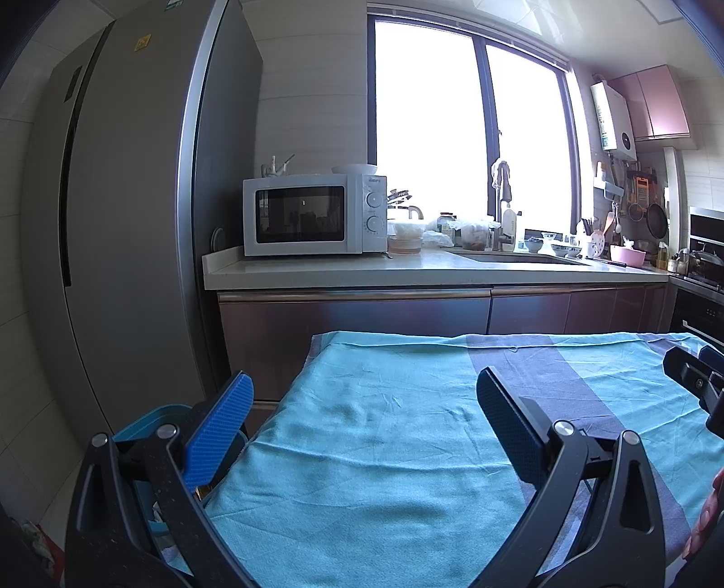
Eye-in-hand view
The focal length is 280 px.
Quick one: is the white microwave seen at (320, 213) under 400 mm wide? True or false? true
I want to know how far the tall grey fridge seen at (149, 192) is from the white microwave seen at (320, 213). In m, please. ~0.491 m
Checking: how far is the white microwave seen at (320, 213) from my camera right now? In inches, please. ~31.5 in
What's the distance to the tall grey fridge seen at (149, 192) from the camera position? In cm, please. ~45.9 cm
